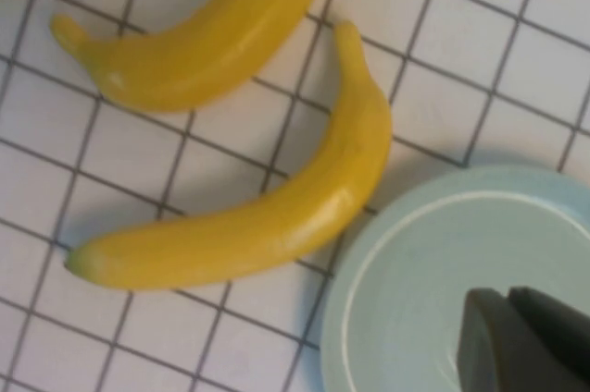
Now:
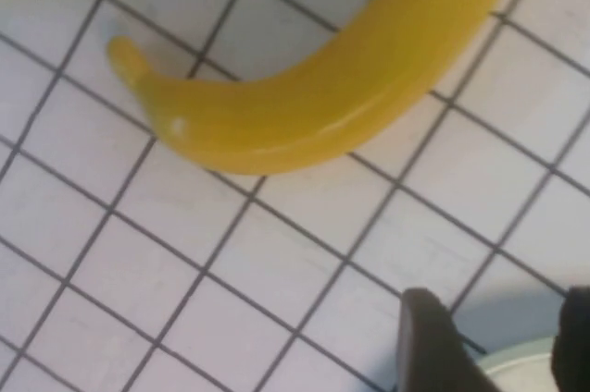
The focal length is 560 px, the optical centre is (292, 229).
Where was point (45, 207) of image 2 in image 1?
[23, 180]
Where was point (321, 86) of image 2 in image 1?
[213, 25]
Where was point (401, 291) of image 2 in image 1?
hidden
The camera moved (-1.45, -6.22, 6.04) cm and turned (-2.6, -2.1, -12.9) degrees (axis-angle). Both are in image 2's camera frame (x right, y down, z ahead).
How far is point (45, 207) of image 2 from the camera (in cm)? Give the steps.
Match in image 1: (23, 180)
Lens distortion: small
With the camera's turn undone = (23, 180) rotated by (2.6, 2.1, 12.9) degrees = (66, 99)
Disparity in y = 99 − 207 = -108 px
Pixels from centre = 99 − 229 = -130 px
Depth = (focal length × move down − pixels from centre × move ahead) ÷ disparity = (560 × (-6.22) − (-130) × 6.04) ÷ (-108) = (-3483.2 − (-785.2)) ÷ (-108) = -2698 ÷ (-108) = 25.0 cm
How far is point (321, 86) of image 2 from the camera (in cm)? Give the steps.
Match in image 1: (213, 25)
Lens distortion: small
With the camera's turn undone = (213, 25) rotated by (2.6, 2.1, 12.9) degrees = (283, -14)
Disparity in y = -14 − 86 = -100 px
Pixels from centre = -14 − 229 = -243 px
Depth = (focal length × move down − pixels from centre × move ahead) ÷ disparity = (560 × (-6.22) − (-243) × 6.04) ÷ (-100) = (-3483.2 − (-1467.72)) ÷ (-100) = -2015.48 ÷ (-100) = 20.2 cm
